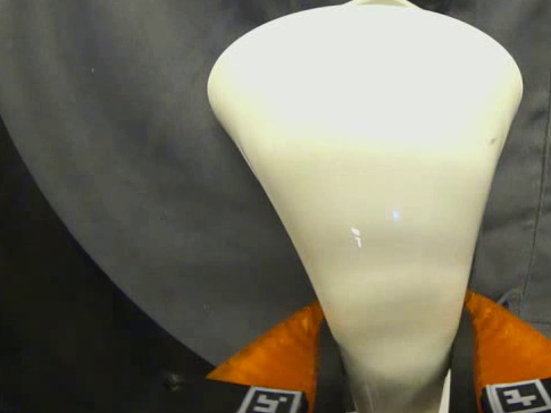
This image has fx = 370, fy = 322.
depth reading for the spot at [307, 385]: 0.09 meters.
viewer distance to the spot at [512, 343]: 0.09 meters.
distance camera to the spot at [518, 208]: 0.14 meters.
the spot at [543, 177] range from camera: 0.13 meters.
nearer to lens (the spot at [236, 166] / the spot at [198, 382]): The spot at [198, 382].
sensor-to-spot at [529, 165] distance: 0.13 meters.
